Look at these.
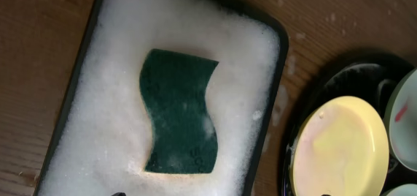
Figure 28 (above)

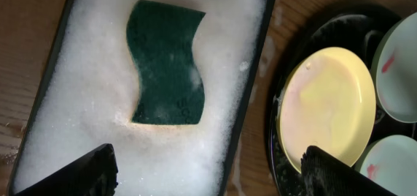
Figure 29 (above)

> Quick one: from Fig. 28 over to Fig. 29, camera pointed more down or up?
down
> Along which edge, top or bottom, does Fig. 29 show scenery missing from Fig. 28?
bottom
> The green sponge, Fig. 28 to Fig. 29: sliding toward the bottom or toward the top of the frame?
toward the top
